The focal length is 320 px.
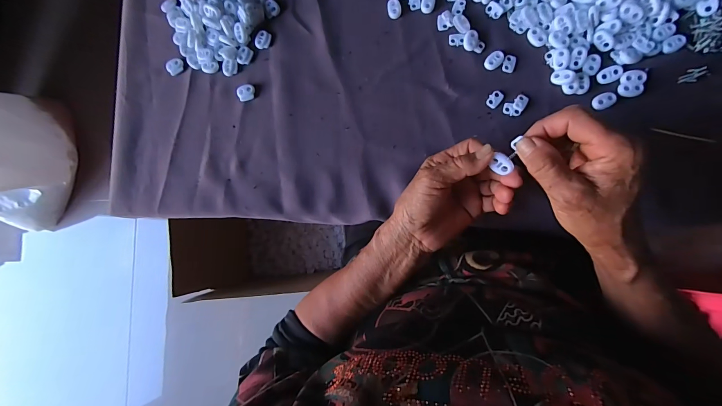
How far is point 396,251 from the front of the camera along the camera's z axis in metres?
0.298

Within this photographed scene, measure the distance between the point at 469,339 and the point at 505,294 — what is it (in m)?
0.068

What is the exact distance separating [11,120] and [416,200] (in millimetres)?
1280

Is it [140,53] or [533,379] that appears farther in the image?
[140,53]

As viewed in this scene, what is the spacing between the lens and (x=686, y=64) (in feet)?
1.056

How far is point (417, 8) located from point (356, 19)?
7.1 cm

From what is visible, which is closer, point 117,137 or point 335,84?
point 335,84

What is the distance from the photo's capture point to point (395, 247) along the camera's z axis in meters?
0.297

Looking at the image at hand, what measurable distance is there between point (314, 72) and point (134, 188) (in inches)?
10.79

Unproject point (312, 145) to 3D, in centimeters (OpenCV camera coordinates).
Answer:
(-5.7, -6.8, 37.7)

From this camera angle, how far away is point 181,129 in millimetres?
408

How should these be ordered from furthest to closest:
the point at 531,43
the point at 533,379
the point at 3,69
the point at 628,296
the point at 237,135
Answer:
the point at 3,69, the point at 237,135, the point at 531,43, the point at 628,296, the point at 533,379

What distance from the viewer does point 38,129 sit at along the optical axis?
1062mm

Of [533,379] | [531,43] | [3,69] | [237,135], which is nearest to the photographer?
[533,379]

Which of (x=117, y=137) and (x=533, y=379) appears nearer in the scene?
(x=533, y=379)

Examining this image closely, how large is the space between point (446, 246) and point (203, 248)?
57.2 cm

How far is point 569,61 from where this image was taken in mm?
334

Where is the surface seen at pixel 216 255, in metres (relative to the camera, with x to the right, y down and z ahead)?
(-0.331, 0.121, 0.734)

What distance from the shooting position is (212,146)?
400 millimetres

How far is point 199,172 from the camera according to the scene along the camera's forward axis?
39.9cm

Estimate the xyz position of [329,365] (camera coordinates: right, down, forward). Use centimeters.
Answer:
(-2.6, 13.5, 26.5)

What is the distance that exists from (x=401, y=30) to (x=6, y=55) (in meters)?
1.397

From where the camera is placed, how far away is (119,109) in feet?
1.368
